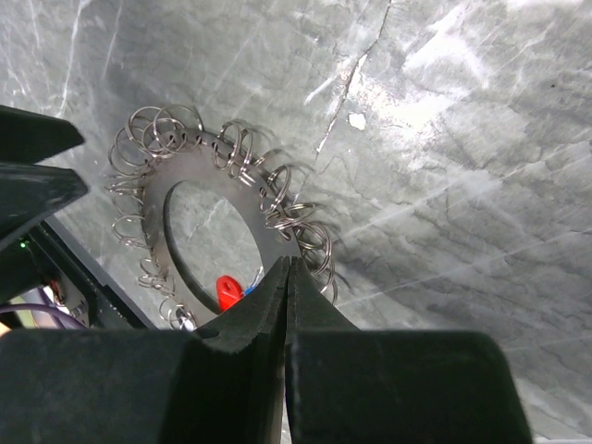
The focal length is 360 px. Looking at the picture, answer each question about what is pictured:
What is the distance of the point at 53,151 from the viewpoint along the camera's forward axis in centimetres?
19.1

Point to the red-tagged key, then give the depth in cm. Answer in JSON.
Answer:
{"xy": [227, 290], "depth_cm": 21.9}

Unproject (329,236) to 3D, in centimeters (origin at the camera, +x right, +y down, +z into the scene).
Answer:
(1.2, 0.7, 15.8)

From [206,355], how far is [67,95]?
271mm

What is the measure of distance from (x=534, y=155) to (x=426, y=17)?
0.051 meters

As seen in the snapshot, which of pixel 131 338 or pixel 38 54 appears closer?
pixel 131 338

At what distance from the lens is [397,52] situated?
0.371ft

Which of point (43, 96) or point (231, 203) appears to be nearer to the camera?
point (231, 203)

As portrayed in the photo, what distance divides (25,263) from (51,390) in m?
0.436

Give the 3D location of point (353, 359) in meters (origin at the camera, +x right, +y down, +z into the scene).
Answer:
(0.005, 0.012, 0.032)

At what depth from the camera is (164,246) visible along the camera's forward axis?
240mm

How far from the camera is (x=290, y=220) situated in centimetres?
16.3

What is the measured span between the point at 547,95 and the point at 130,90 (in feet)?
0.640

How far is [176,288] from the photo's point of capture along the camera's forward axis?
0.253 metres

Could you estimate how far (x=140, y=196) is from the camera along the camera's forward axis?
23.5cm

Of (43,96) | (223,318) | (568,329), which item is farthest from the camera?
(43,96)

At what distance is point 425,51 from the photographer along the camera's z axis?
109mm

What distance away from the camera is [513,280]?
0.120 metres
